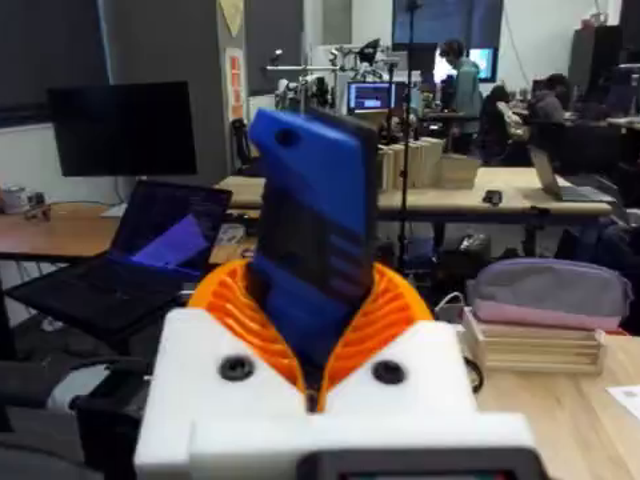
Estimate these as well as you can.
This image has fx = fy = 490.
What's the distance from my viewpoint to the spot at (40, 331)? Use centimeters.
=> 219.3
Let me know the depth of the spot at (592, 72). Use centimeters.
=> 478.7
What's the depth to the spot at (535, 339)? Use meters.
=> 0.772
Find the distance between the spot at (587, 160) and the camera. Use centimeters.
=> 383.1
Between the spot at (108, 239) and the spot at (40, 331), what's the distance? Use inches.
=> 41.2
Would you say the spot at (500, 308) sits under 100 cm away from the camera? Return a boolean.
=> true
